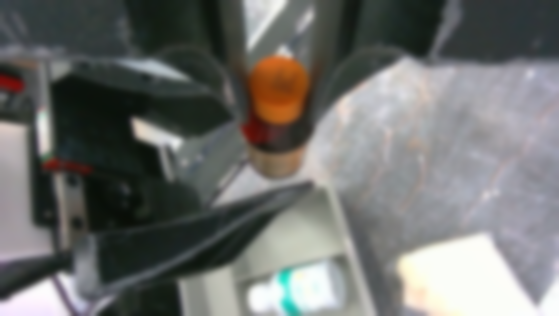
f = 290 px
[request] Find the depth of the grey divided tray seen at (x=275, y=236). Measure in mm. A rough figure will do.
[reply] 340 millimeters
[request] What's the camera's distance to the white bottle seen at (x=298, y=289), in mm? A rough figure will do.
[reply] 268 millimeters
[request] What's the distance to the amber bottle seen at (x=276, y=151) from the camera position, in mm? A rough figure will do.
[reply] 162 millimeters
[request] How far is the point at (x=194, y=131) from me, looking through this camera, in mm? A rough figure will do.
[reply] 207 millimeters
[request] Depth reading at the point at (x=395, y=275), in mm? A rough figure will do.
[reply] 269 millimeters
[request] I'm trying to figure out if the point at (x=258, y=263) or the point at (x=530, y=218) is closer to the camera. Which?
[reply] the point at (x=530, y=218)
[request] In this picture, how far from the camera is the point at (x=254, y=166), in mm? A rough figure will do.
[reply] 199 millimeters
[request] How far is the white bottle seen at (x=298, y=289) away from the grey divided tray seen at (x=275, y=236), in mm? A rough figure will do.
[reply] 81 millimeters
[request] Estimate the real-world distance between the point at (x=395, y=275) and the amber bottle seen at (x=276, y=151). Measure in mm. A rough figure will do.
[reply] 194 millimeters
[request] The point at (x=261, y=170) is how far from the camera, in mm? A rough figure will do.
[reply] 196 millimeters
